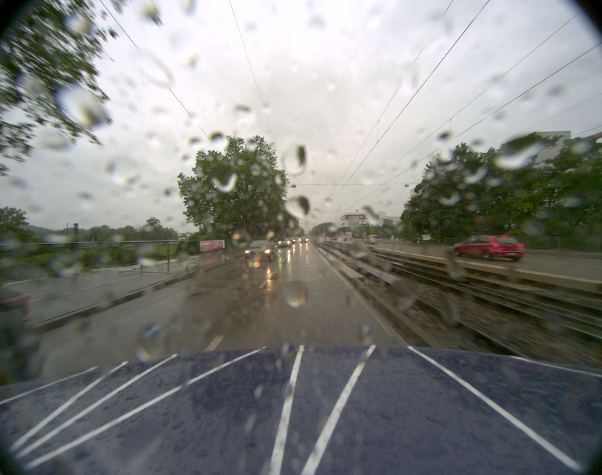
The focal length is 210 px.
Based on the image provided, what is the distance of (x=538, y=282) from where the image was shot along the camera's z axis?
705cm

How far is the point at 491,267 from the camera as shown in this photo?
29.9 ft

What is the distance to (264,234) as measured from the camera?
2000 inches

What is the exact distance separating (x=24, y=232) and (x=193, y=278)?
201 feet

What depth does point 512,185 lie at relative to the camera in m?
28.4

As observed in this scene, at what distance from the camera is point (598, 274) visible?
26.8 ft

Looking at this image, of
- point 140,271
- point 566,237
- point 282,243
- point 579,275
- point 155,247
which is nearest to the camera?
point 579,275

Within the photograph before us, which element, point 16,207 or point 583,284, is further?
point 16,207

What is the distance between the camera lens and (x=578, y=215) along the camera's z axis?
20.9 meters

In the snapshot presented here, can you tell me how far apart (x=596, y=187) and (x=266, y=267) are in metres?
32.3

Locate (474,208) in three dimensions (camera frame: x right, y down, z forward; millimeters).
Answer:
(24489, -4458, 29970)

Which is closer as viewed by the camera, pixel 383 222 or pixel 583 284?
pixel 583 284

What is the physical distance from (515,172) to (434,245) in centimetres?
1180

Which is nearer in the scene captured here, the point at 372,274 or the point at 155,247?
the point at 372,274

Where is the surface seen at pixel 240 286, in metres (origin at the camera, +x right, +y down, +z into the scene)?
(-2.07, 1.56, 7.03)

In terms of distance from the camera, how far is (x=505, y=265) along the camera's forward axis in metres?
10.6

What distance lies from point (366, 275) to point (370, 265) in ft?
12.3

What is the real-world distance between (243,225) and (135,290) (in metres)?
30.0

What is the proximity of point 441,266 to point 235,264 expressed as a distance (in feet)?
37.0

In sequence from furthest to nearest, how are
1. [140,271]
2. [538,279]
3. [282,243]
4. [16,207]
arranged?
[16,207]
[282,243]
[140,271]
[538,279]

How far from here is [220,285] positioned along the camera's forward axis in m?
7.25

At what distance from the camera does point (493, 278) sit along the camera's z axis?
26.1 feet

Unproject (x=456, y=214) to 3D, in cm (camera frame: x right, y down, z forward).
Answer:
(2239, -367, 3063)
